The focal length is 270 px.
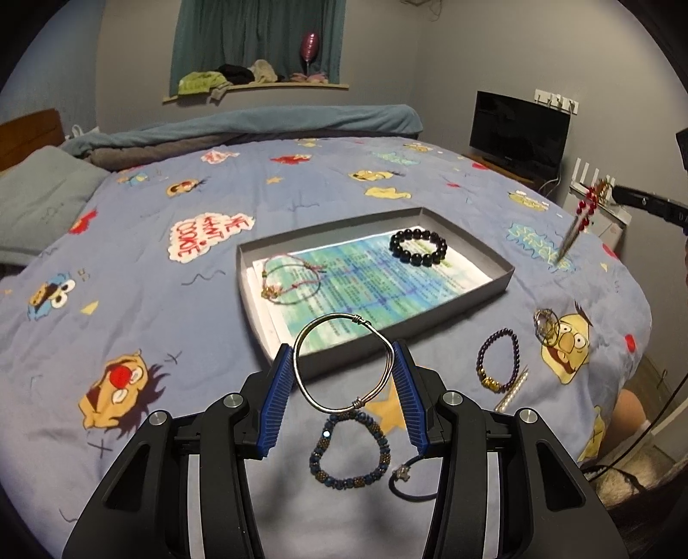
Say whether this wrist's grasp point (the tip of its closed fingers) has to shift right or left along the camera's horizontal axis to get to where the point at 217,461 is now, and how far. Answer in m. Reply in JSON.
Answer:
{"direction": "left", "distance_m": 0.031}

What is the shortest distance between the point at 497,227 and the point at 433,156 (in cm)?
58.0

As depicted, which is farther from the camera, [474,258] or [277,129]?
[277,129]

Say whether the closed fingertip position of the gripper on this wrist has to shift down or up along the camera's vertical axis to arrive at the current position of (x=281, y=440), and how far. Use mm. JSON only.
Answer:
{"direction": "down", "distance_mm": 77}

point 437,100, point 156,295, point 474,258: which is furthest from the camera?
point 437,100

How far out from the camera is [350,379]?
0.21m

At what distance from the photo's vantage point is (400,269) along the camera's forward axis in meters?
0.33

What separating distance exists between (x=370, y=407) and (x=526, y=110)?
1774 millimetres

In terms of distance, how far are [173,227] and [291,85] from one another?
2.11 meters

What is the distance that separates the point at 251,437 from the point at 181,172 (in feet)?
2.81

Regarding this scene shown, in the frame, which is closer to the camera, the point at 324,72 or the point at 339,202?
the point at 339,202

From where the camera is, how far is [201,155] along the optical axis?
0.79 metres

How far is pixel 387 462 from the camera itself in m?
0.16

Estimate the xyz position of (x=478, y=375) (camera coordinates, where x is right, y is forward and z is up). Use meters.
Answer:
(0.122, 0.209, -0.083)

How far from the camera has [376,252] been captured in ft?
1.17

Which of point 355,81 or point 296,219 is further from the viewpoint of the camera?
point 355,81

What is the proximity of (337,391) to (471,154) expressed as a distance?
203.4cm

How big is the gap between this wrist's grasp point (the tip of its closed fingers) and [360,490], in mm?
108

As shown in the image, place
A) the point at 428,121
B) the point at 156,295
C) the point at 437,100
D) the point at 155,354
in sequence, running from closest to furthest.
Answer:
the point at 155,354, the point at 156,295, the point at 437,100, the point at 428,121

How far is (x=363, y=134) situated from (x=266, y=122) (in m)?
0.46

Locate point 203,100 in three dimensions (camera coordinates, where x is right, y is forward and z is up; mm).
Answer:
(-1135, 1536, 1482)

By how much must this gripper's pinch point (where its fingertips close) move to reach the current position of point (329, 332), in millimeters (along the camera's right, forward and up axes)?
(-13, 113, -10)

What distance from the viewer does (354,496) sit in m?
0.14

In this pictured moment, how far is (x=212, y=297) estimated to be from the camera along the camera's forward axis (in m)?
0.27

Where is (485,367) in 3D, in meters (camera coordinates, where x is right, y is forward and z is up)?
(0.132, 0.214, -0.077)

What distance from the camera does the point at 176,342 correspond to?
0.22m

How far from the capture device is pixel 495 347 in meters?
0.23
